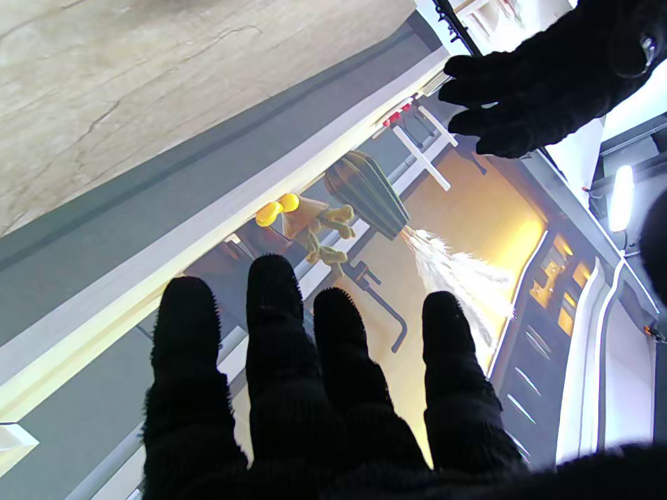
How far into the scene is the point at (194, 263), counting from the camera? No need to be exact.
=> ~50 centimetres
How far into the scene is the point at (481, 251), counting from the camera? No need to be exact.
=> ~79 centimetres
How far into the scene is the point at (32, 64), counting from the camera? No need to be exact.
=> ~25 centimetres
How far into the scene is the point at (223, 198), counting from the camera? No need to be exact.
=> ~55 centimetres
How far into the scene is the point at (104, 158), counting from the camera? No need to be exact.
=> ~43 centimetres
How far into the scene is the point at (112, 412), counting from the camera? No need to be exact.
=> ~41 centimetres
